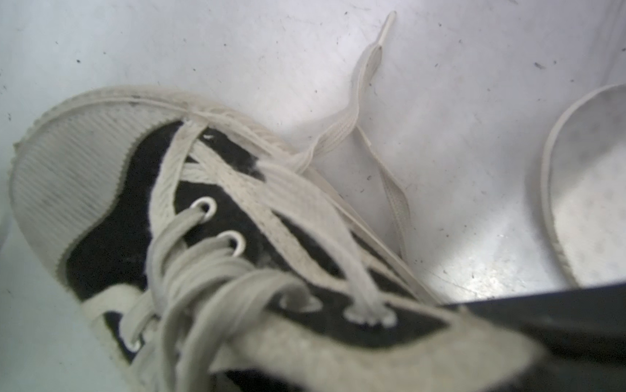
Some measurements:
Is the camera more than 20 cm away from the spot at (230, 198)?
no
depth of the spot at (145, 198)
Tell me briefly.
9.3 cm from the camera.
I'd like the distance from the camera to the spot at (562, 15). Answer in a sentence.
The camera is 10.1 cm from the spot at (562, 15).
I want to know how far the spot at (595, 274) is from the camera. Answer in a sentence.
Its depth is about 10.0 cm.
In this photo, does the spot at (510, 66) lie less than 5 cm from the point the shot was taken from?
no
Estimate the distance from the camera to the spot at (537, 240). Tell me briefly.
Approximately 10.4 cm.
what depth is the spot at (246, 66) at
Tell me briefly.
Roughly 12.0 cm from the viewpoint.
